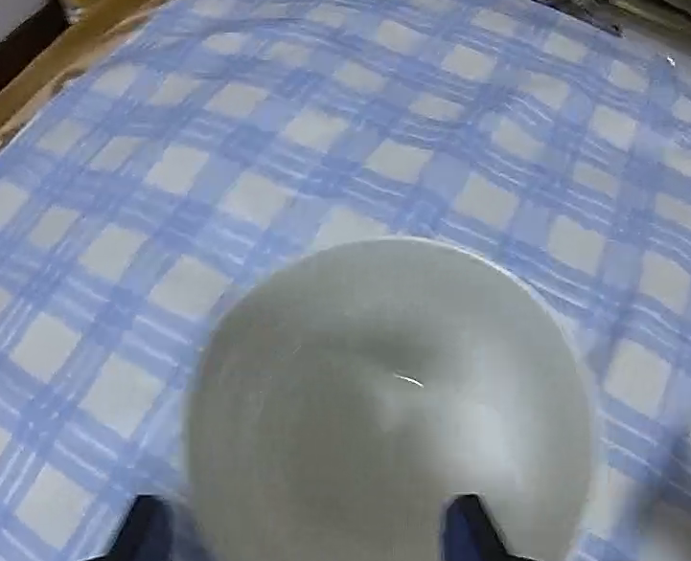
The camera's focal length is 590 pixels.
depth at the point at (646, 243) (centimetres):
28.3
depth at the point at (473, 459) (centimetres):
21.9
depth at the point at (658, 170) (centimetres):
31.5
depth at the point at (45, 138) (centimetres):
33.6
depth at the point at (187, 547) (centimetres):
20.7
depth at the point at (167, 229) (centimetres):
28.3
